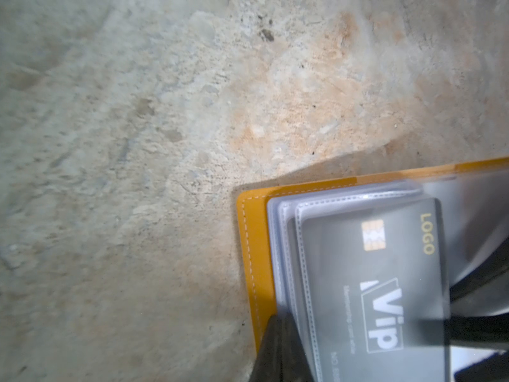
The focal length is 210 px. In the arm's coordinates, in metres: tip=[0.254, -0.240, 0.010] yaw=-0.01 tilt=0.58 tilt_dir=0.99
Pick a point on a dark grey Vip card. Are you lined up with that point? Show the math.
Dark grey Vip card: at (377, 281)
Spot straight below the gripper: (273, 319)
Gap right in the image ~ 0.034 m
Gap up in the image ~ 0.021 m
Image right, in the arm's axes = (cos(yaw), sin(yaw)) = (cos(-0.01), sin(-0.01)) = (1.000, -0.010)
Image up, in the arm's axes = (-sin(yaw), cos(yaw)) = (0.010, 1.000)
Move = gap right * image right + gap up * image up = 0.034 * (1.000, -0.010) + 0.021 * (0.010, 1.000) = (0.034, 0.021) m
Target = tip + move = (0.254, -0.240) + (0.034, 0.021) = (0.288, -0.219) m
Distance to move = sqrt(0.034**2 + 0.021**2) = 0.040 m
Lined up (within 0.02 m)? 0.040 >= 0.02, so no
